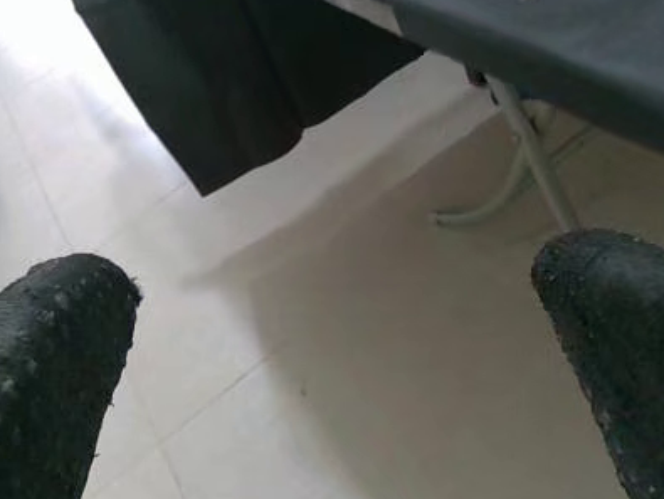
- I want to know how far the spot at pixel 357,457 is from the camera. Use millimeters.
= 880
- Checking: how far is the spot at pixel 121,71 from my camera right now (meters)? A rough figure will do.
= 0.86
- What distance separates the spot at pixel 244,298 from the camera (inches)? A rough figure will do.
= 44
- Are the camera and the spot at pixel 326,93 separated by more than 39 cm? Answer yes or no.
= yes
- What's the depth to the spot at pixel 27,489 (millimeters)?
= 66
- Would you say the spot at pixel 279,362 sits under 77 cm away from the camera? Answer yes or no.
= no
